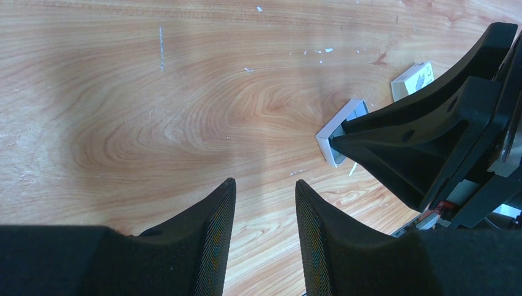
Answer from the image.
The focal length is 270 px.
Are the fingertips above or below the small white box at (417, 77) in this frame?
Below.
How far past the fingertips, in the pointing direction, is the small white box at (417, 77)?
15.3 centimetres.
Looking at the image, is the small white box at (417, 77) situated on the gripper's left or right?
Right.
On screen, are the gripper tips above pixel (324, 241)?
Yes.
